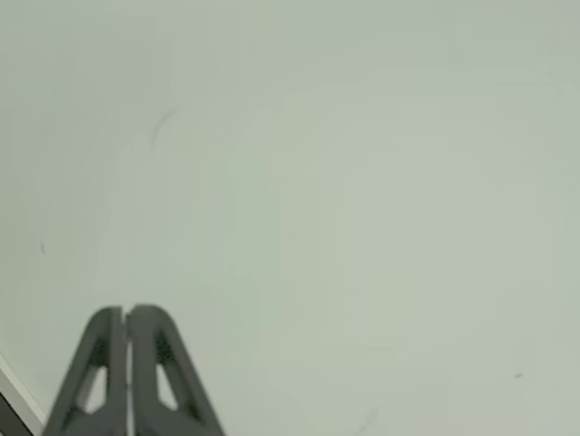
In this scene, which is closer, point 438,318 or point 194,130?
point 194,130

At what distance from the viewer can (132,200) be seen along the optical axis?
0.629 metres

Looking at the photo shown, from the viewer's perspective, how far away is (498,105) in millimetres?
615

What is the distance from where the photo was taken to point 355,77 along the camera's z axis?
0.591 metres

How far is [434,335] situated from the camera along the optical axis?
0.731m

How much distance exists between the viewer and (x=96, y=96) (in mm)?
575

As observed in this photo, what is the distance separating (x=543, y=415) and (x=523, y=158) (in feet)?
1.052

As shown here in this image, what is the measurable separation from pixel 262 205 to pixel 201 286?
0.113m

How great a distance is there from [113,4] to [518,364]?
1.815 ft

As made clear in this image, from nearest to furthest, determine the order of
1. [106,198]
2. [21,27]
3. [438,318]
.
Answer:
[21,27] → [106,198] → [438,318]

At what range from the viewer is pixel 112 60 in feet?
1.842

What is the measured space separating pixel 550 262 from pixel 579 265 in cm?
2.7

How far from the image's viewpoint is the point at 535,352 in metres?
0.751

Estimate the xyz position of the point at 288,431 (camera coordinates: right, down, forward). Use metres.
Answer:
(0.000, 0.258, 0.794)

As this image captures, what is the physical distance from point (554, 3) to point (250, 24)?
0.761 feet

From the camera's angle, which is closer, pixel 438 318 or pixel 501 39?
pixel 501 39

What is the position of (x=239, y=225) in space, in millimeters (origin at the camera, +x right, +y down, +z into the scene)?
(-50, 7, 651)

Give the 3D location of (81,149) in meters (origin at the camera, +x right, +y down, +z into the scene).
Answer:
(-0.195, -0.067, 0.599)

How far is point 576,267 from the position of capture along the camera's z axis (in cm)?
70.2

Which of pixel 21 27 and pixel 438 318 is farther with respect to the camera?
pixel 438 318

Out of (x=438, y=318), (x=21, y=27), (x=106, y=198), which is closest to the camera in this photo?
(x=21, y=27)

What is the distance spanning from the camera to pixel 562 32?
0.591 m

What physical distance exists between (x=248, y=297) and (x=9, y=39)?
349 millimetres
